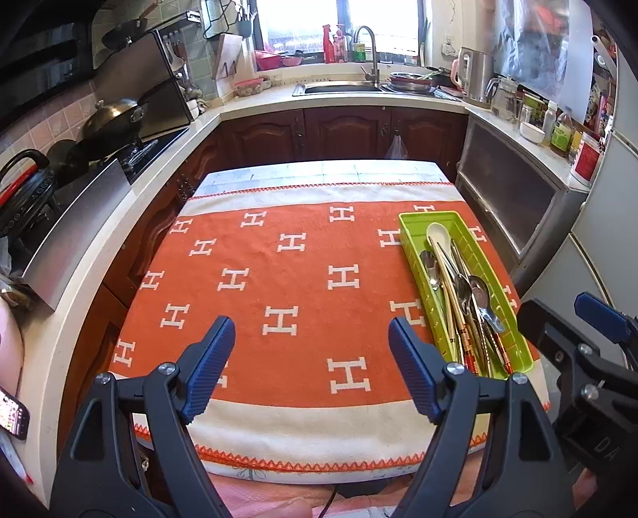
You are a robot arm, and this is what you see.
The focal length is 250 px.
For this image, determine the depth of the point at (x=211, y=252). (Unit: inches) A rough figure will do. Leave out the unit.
17
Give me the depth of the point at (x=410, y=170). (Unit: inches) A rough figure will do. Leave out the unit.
23
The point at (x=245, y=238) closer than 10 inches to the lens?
No
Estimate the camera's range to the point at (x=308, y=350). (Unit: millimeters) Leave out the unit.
291
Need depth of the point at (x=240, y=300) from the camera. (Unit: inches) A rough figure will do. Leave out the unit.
14
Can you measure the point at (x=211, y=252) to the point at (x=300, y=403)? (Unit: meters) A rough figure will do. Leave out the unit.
0.30
